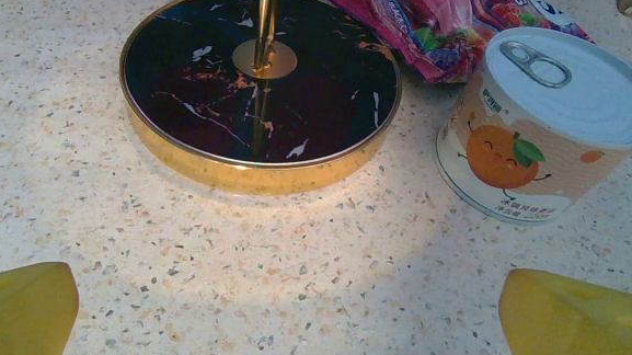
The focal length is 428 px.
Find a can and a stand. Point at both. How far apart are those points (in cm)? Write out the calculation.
Can: at (540, 140), depth: about 17.0 cm
Stand: at (259, 80), depth: about 22.6 cm
Gap across the image: about 12.0 cm
Depth gap = 22.6 - 17.0 = 5.6 cm
Straight-line distance = sqrt(gap across the image^2 + depth gap^2) = sqrt(12.0^2 + 5.6^2) = 13.2 cm
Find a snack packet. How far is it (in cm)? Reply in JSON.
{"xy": [445, 10], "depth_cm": 27.6}
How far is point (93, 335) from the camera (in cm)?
15.4
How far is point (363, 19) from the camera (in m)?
0.271
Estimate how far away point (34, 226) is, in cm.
18.0
